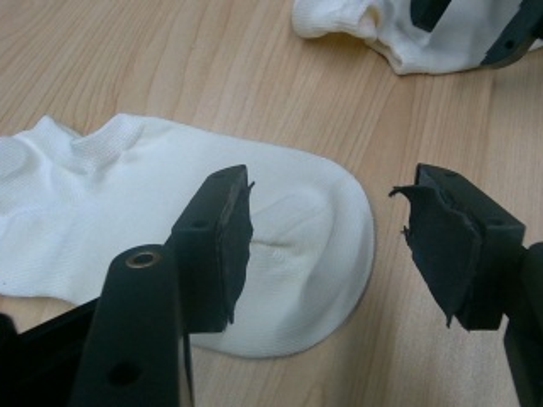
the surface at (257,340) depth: 12.8 cm.
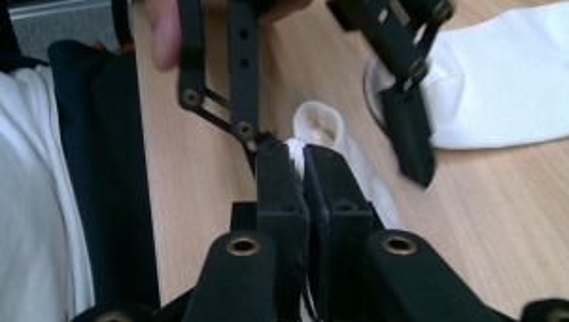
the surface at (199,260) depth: 17.5 cm.
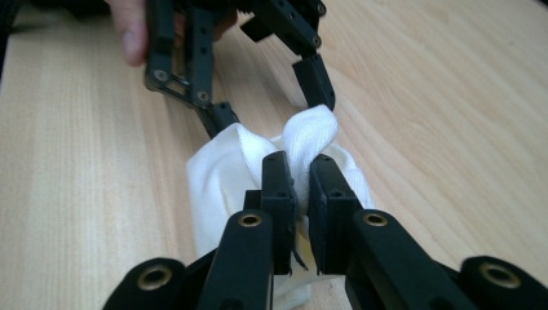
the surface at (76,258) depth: 13.7 cm.
